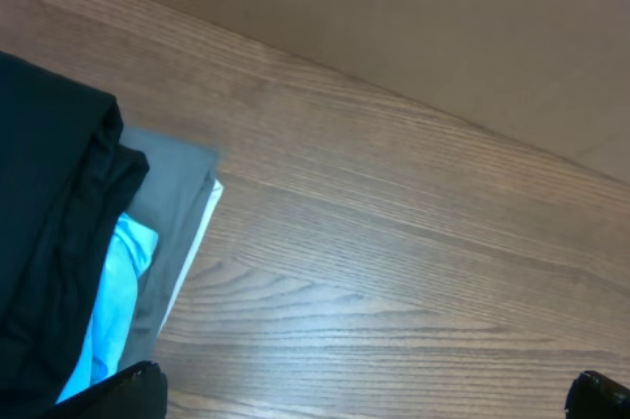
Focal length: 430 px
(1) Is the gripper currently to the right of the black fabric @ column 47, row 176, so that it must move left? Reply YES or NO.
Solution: YES.
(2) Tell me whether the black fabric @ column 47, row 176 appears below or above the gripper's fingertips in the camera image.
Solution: Above.
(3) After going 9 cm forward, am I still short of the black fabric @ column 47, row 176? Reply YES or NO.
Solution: YES.
